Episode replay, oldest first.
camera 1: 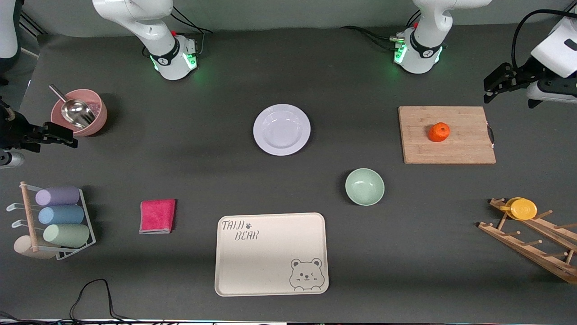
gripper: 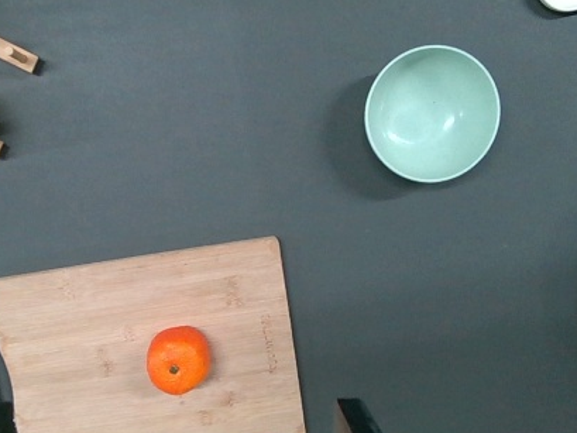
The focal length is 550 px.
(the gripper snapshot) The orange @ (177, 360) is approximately 2.6 inches in width.
